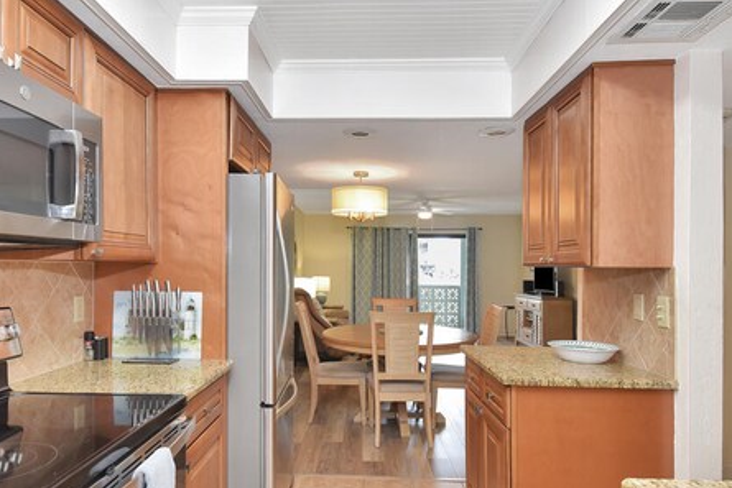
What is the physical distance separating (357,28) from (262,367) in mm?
1593

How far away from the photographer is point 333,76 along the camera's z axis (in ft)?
9.34

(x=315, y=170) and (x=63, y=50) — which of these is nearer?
(x=63, y=50)

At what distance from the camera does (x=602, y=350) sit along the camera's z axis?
2.31 metres

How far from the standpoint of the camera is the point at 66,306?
2.02 meters

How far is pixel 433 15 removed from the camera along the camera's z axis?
7.61ft

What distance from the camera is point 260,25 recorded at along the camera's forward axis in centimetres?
237

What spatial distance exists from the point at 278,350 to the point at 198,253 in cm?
58

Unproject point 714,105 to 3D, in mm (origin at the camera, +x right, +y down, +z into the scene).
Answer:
(1270, -501, 2039)

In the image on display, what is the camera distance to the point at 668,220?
83.0 inches

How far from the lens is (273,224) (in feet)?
7.68

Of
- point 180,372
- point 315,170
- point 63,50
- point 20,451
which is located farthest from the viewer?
point 315,170

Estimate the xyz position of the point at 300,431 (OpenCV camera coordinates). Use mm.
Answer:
(-526, 1484, 4014)

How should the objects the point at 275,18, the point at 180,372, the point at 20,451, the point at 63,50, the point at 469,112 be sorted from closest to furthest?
the point at 20,451
the point at 63,50
the point at 180,372
the point at 275,18
the point at 469,112

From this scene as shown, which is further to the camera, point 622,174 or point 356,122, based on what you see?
point 356,122

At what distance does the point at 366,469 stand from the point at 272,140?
223cm

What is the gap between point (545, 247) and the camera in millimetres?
2602

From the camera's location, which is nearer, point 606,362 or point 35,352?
point 35,352

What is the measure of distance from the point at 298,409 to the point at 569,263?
3.13 metres

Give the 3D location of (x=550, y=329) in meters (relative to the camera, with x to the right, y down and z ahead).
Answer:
(2.19, 1.04, 6.38)

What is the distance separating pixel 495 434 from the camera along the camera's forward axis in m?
2.19

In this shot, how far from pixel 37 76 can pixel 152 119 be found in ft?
2.61

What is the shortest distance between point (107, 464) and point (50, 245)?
68cm
